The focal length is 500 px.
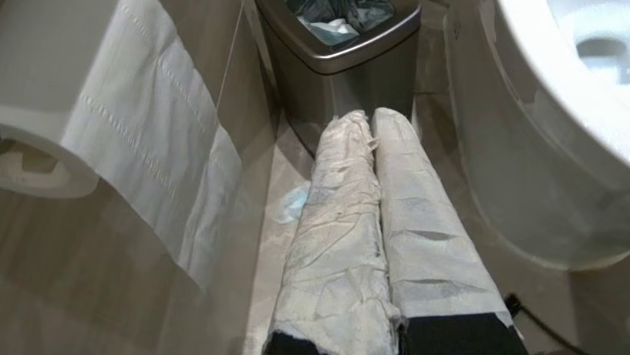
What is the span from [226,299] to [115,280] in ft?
0.925

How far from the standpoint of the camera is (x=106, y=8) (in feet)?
0.726

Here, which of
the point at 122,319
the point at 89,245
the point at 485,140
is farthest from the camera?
the point at 485,140

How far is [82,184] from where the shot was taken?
0.738 feet

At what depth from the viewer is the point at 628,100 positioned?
1.999 feet

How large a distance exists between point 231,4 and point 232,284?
38.6 centimetres

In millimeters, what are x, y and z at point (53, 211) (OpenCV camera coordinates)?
(-171, 22, 326)

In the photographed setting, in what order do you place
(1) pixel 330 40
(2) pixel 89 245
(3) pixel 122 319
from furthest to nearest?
(1) pixel 330 40 → (3) pixel 122 319 → (2) pixel 89 245

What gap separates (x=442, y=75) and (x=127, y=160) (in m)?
0.835

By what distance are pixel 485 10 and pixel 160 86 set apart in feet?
1.237

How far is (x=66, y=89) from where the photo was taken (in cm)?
20.2

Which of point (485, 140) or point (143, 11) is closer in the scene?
point (143, 11)

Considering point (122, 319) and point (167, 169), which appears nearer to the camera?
point (167, 169)

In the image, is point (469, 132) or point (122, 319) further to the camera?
point (469, 132)

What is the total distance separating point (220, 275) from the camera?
2.136 feet

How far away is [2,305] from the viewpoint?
0.941ft

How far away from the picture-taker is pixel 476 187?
0.823 meters

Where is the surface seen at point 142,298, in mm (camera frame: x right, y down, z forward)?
(-156, 109, 452)

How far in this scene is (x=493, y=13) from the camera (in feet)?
1.591

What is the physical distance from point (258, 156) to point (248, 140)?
67mm

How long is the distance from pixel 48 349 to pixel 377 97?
0.521 metres

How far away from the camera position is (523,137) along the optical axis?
59.4 cm

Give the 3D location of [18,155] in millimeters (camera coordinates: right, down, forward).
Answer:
(-133, -10, 222)
